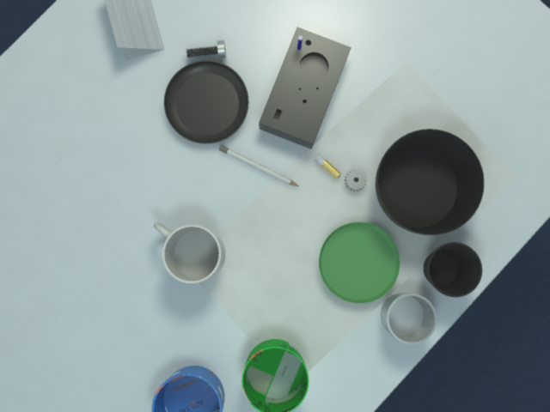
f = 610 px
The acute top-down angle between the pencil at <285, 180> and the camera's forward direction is 67°.
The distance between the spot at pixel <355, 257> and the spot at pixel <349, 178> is 133 millimeters.
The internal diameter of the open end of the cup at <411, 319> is 71 millimeters.
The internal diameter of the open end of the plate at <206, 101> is 138 millimeters.
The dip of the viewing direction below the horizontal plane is 85°.
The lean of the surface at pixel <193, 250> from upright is 90°.
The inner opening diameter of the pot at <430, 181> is 162 millimeters.
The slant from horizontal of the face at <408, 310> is 0°.
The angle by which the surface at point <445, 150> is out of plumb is 14°.
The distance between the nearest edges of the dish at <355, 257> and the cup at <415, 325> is 9 millimeters.
